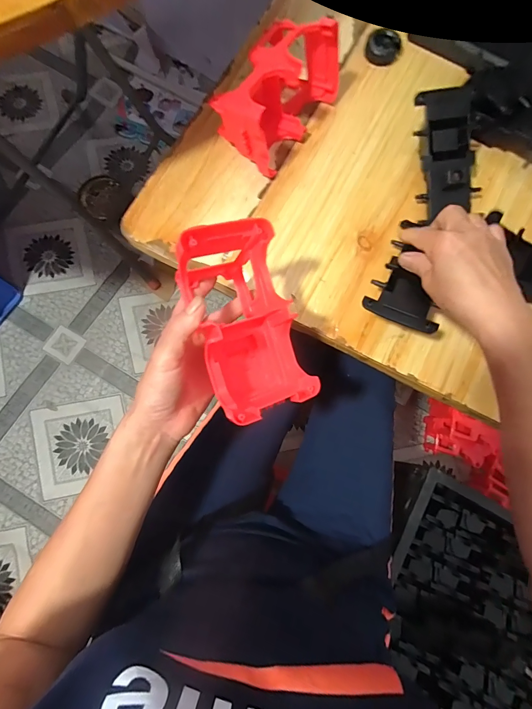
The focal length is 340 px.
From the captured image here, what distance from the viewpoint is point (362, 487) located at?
42.4 cm

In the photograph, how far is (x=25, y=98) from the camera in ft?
3.60

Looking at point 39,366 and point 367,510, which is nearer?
point 367,510

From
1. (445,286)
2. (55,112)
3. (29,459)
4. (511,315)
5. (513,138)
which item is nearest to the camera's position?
(511,315)

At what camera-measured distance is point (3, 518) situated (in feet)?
2.64

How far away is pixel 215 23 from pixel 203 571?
4.470 feet

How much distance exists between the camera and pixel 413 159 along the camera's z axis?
1.378 ft

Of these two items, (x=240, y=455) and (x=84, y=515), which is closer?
(x=84, y=515)

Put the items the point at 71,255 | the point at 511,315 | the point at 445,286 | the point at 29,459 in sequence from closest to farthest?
the point at 511,315, the point at 445,286, the point at 29,459, the point at 71,255

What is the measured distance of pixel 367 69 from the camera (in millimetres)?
456

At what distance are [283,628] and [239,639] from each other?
1.56 inches

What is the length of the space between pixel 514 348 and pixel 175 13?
1296mm

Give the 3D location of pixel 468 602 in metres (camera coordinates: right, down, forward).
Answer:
(0.328, 0.400, 0.552)

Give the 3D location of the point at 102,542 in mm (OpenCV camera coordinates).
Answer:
(-138, 158, 287)

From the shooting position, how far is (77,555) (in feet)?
0.91

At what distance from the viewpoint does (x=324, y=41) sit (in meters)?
0.38

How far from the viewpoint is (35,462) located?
0.84 metres

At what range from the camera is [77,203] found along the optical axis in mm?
929

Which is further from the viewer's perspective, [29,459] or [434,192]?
[29,459]

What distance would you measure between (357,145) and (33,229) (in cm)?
99.5

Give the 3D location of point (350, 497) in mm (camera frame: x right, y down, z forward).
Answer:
(105, 178, 426)

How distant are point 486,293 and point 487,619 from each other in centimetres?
59.4

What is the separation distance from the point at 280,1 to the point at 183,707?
73.6 centimetres
